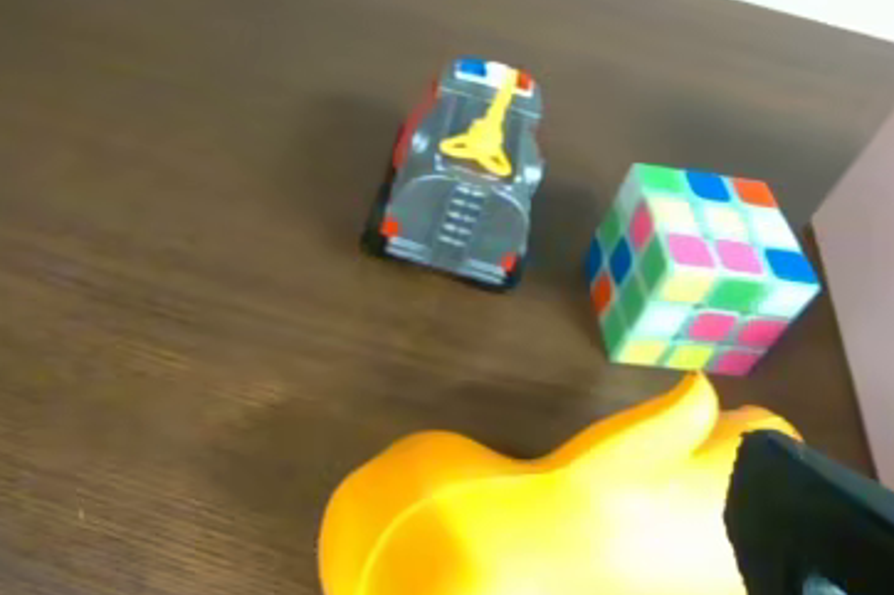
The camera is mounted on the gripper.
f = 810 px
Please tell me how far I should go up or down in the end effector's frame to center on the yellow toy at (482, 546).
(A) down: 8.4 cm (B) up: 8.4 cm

A

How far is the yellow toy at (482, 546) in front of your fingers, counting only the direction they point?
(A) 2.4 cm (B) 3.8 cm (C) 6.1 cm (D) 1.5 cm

C

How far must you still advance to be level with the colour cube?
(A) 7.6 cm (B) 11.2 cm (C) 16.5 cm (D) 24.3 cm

C

